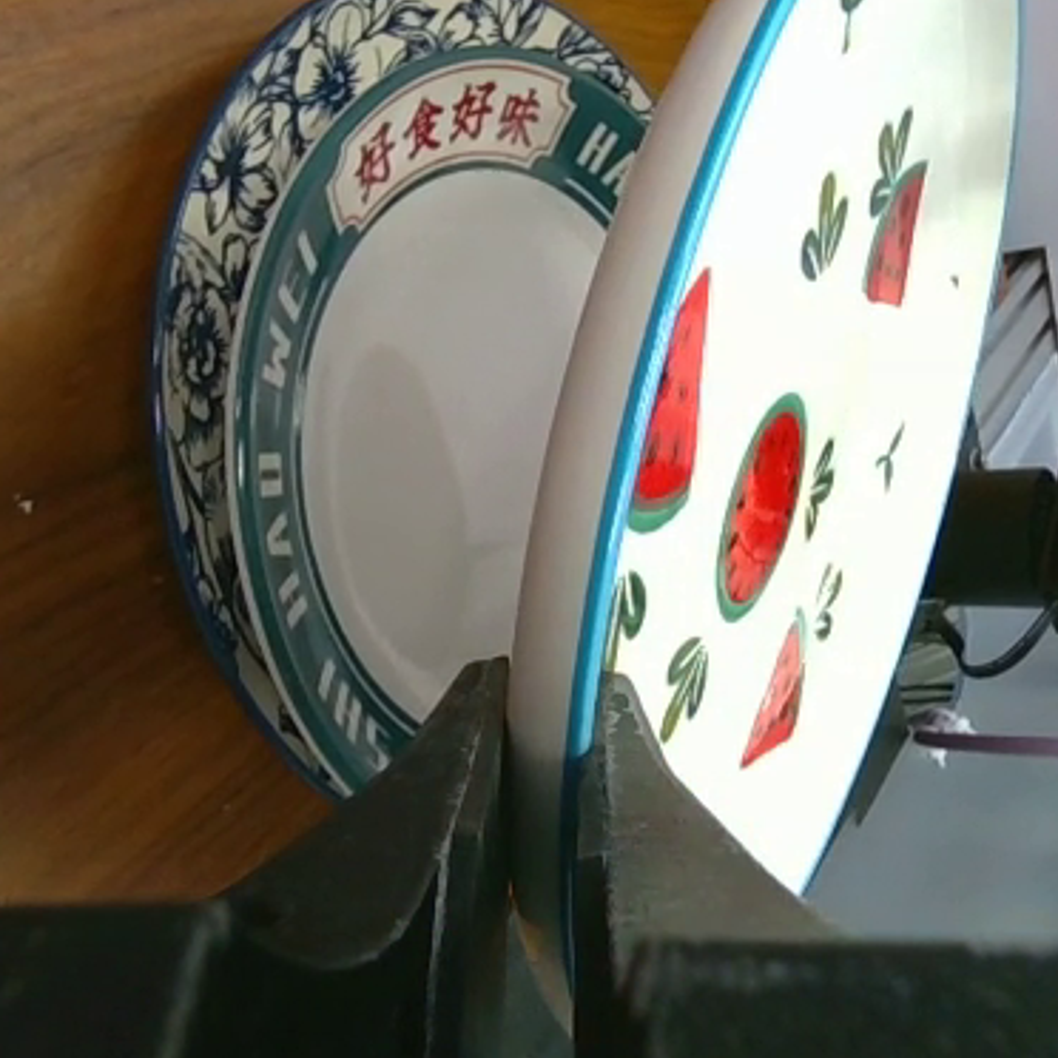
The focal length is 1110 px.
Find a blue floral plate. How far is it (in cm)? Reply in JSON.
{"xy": [211, 300], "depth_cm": 20.6}
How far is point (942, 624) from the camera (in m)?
0.508
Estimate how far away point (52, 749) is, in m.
0.204
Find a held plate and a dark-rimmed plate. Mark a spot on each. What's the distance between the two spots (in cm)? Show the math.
Held plate: pixel (800, 359), depth ≈ 19.5 cm
Dark-rimmed plate: pixel (430, 385), depth ≈ 26.4 cm
Gap in the image plane ≈ 7.6 cm
Depth gap = 26.4 - 19.5 = 6.9 cm
Total distance = sqrt(gap in the image plane^2 + depth gap^2) = sqrt(7.6^2 + 6.9^2) = 10.3 cm
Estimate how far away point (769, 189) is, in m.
0.162
